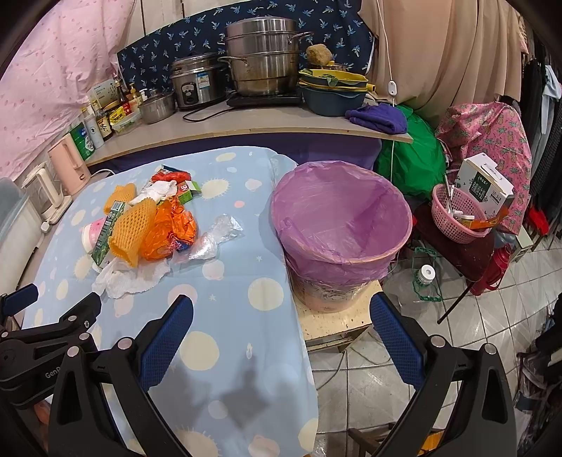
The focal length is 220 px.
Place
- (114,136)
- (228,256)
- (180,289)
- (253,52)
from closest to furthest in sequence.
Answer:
(180,289)
(228,256)
(253,52)
(114,136)

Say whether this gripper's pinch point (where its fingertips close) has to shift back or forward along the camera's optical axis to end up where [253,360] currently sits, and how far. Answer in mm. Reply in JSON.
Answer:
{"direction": "forward", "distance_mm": 102}

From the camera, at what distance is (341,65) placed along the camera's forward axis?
0.692 metres

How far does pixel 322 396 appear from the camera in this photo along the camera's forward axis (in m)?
0.735

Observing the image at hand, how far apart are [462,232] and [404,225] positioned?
0.465m

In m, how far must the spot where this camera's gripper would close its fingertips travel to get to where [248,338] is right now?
0.157

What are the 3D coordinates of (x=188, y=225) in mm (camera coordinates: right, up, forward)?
(-153, 18, 329)

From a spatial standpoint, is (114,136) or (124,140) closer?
(124,140)

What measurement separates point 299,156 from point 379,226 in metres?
0.416

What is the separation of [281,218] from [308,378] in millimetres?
242

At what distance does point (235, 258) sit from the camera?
32.8 centimetres

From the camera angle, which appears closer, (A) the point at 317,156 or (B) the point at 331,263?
(B) the point at 331,263

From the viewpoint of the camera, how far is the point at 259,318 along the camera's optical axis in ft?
0.878

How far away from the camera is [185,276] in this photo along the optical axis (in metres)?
0.305

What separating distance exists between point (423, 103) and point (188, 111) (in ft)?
3.744

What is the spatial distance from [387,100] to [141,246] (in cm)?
109.6

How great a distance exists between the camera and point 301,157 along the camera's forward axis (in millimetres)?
732

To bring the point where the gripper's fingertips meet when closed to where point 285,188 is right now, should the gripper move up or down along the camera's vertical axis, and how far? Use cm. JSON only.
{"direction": "up", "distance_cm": 12.6}

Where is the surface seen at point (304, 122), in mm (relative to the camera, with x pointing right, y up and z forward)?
(67, 340, 590)

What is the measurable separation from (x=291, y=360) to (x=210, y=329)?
111 millimetres

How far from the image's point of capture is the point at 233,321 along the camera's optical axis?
263mm

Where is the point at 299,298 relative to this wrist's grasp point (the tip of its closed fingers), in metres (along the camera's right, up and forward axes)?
(0.039, -0.115, 0.385)

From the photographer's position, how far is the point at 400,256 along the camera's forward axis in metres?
1.121

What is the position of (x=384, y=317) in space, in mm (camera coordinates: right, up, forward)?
(48, -39, 90)

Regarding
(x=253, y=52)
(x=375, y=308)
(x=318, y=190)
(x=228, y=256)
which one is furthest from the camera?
(x=253, y=52)

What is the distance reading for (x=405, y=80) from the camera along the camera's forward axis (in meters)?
0.670

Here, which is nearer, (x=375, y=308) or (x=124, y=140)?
(x=375, y=308)
